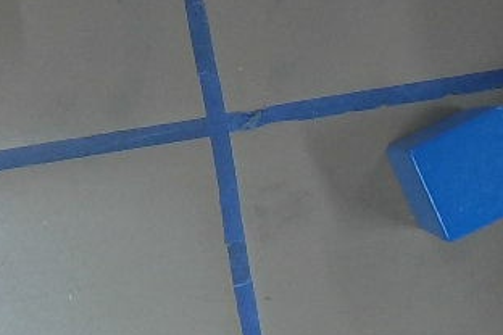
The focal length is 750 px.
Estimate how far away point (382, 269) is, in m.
0.406
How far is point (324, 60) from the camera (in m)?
0.383
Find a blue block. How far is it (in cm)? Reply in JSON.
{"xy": [463, 176], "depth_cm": 34.8}
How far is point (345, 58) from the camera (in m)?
0.384
